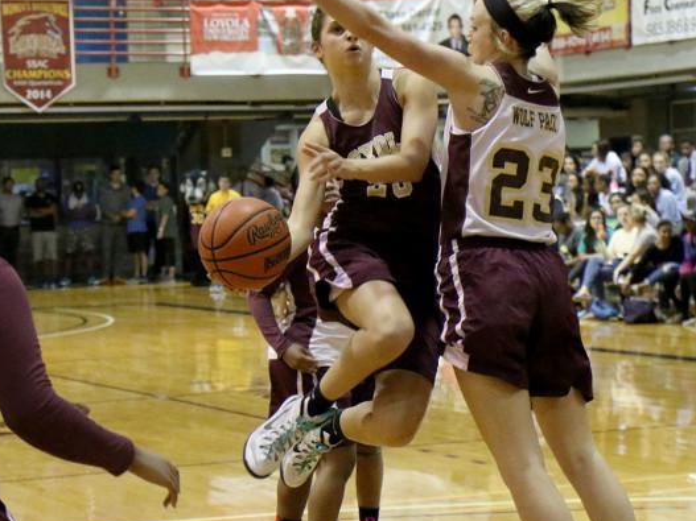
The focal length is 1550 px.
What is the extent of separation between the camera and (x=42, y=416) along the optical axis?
9.29 feet

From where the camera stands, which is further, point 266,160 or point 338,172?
point 266,160

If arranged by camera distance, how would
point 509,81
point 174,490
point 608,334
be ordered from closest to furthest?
point 174,490 → point 509,81 → point 608,334

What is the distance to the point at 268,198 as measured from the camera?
71.2 feet

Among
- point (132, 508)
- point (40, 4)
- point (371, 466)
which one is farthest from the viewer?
point (40, 4)

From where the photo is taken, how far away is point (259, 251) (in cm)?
502

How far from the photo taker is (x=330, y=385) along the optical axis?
503 cm

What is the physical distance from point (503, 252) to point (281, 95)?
2069 centimetres

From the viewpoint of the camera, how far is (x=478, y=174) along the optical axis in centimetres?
430

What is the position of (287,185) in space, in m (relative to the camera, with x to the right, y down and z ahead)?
(-0.88, -1.09, 22.34)

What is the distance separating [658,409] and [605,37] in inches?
499

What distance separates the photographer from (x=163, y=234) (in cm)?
2601

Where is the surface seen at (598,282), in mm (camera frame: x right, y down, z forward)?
(2869, 257, 17701)

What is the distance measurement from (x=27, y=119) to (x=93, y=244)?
2815 millimetres

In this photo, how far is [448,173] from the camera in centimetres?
438

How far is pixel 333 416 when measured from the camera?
16.9 feet

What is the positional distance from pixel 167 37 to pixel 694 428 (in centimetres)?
1743

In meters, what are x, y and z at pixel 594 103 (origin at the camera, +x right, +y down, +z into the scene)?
(4.18, -2.66, 26.25)

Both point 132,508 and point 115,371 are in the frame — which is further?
point 115,371

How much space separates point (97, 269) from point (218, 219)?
21770mm

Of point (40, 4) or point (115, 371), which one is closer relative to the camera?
point (115, 371)

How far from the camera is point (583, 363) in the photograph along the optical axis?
4.32 meters

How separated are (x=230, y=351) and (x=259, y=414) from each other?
4.15m
